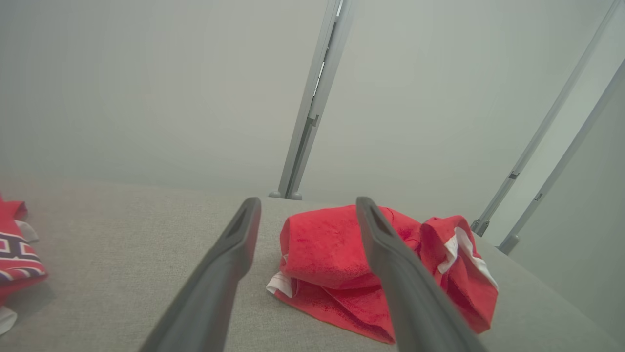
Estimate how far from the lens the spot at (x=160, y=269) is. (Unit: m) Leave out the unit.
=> 0.234
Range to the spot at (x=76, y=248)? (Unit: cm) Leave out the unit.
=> 22.3
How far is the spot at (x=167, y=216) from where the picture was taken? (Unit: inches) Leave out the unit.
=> 12.2
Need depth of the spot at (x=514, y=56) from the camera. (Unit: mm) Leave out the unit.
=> 777
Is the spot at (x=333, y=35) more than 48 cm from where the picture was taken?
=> yes
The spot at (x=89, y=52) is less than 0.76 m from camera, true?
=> yes
